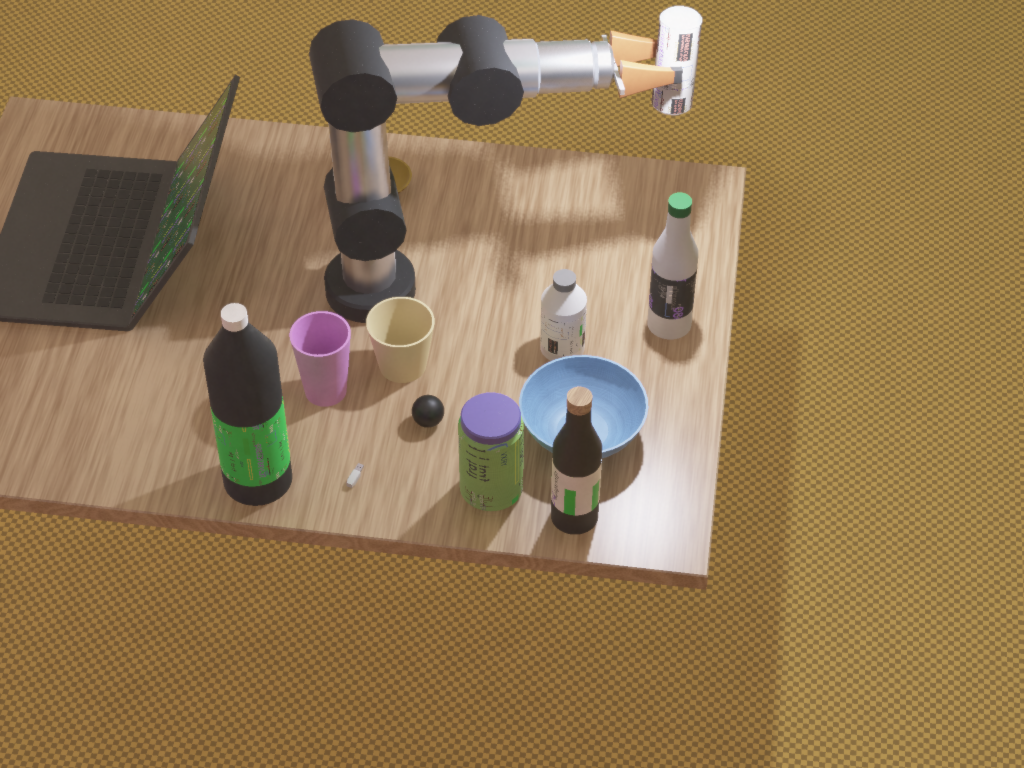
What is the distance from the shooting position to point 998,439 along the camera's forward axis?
11.889 feet

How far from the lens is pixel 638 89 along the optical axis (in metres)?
2.620

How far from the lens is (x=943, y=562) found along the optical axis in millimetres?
3452

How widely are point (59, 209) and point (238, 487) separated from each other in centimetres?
59.4

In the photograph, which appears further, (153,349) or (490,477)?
(153,349)

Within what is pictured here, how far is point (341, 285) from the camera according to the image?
281.6cm

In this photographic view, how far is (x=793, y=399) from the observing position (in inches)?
144.96

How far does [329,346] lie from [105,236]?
412 mm

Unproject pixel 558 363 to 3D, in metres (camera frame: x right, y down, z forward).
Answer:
(0.060, -0.027, 2.702)

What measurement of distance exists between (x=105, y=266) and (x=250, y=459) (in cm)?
47.8

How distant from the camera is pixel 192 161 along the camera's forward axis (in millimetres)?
2884

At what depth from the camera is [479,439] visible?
2.505 meters

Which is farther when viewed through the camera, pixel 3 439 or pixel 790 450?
pixel 790 450

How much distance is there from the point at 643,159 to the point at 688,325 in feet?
1.128

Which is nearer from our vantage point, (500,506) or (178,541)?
(500,506)

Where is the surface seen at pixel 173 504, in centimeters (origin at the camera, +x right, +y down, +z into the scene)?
(-42.6, 15.2, 261.7)

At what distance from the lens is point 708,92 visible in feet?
13.819
